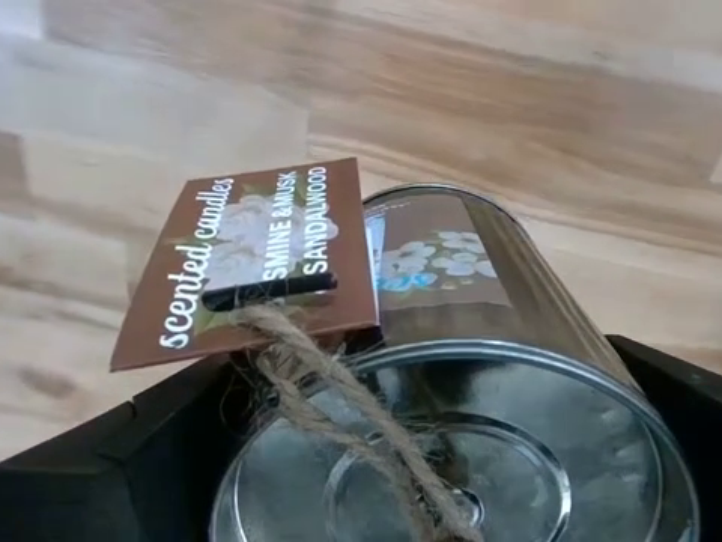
How much lateral travel brings the tool tip in line with the scented-candle tin at column 476, row 422? I need it in centimetres.
Right: 0.2 centimetres
